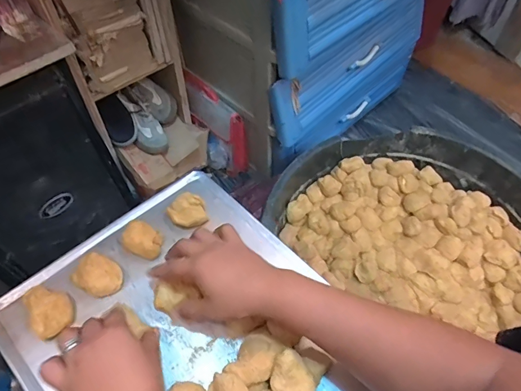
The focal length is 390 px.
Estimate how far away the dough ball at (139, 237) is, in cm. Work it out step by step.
Opposite edges: (123, 231), (161, 251)
True size ~ 5.6 cm
Size in pixels = sqrt((161 - 123)**2 + (251 - 231)**2) = 43 px
Distance from the camera = focal length * true size / size in pixels = 390 * 5.6 / 43 = 50.8 cm
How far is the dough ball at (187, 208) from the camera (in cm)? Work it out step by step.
Opposite edges: (166, 211), (206, 211)
True size ~ 5.5 cm
Size in pixels = 206 - 166 = 40 px
Distance from the camera = focal length * true size / size in pixels = 390 * 5.5 / 40 = 53.6 cm
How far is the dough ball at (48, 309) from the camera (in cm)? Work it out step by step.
Opposite edges: (43, 286), (43, 340)
True size ~ 6.2 cm
Size in pixels = 340 - 286 = 54 px
Distance from the camera = focal length * true size / size in pixels = 390 * 6.2 / 54 = 44.8 cm
